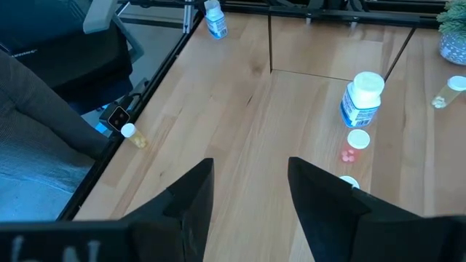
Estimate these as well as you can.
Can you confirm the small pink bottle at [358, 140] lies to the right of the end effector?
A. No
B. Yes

B. Yes

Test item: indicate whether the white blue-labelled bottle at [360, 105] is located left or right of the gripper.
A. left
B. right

B. right

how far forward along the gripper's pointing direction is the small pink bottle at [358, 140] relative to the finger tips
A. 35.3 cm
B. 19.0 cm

B. 19.0 cm

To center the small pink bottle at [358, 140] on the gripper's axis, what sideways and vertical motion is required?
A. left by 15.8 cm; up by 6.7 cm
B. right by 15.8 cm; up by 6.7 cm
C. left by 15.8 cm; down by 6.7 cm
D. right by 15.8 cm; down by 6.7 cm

D. right by 15.8 cm; down by 6.7 cm

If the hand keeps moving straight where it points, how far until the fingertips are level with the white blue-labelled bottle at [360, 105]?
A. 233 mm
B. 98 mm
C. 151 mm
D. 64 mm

A. 233 mm

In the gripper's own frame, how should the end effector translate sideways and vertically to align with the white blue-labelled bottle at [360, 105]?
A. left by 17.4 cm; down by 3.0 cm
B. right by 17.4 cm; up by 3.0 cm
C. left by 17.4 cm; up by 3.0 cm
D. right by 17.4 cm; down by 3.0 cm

D. right by 17.4 cm; down by 3.0 cm

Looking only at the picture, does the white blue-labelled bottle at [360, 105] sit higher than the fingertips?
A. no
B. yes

B. yes

